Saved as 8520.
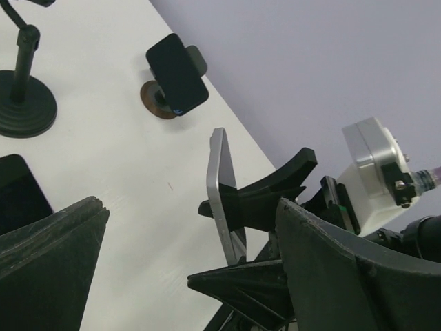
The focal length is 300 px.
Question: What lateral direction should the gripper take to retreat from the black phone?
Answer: right

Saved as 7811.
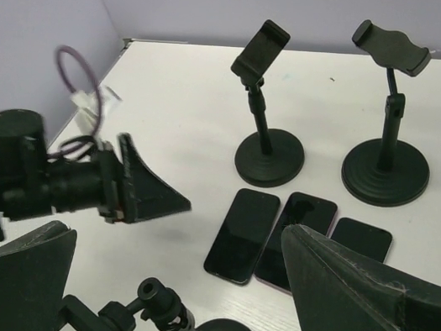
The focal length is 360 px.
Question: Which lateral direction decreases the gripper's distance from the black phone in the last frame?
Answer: right

